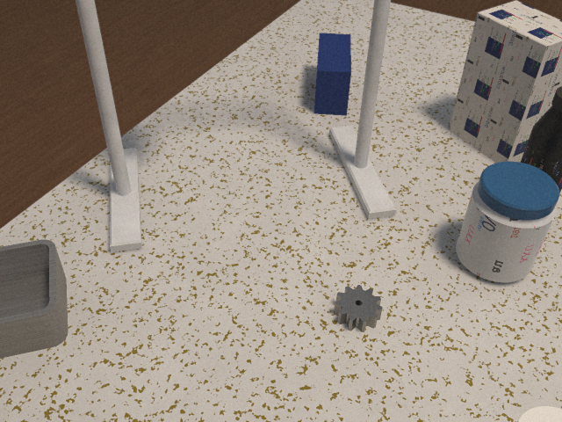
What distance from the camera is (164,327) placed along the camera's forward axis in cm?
53.2

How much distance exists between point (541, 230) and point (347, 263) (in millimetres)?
179

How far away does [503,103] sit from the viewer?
677mm

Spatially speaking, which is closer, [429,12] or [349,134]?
[349,134]

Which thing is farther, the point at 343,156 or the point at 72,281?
the point at 343,156

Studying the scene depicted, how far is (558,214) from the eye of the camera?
653 mm

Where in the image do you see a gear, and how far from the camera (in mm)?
[357, 308], 534 mm

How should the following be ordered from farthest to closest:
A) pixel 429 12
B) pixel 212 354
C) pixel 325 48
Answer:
pixel 429 12, pixel 325 48, pixel 212 354

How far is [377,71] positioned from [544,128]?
17.0 cm

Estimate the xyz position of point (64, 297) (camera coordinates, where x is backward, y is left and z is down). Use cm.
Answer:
(-54.1, 19.5, 7.8)

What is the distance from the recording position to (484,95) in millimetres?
697

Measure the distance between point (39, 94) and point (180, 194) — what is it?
1928 millimetres

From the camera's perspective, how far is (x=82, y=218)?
0.634m

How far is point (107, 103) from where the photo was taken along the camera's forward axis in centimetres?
56.8

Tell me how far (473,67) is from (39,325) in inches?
21.04

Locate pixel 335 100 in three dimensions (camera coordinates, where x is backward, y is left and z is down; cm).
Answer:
(-77.5, -7.0, -14.2)

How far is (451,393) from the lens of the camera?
1.604 ft

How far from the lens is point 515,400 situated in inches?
19.10

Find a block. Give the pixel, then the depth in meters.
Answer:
(333, 74), 0.750 meters

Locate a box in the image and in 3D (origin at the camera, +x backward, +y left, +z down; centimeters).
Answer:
(507, 79), at (-66.0, -24.9, -14.4)

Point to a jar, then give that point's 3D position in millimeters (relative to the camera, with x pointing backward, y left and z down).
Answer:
(507, 221), at (-526, -198, 9)
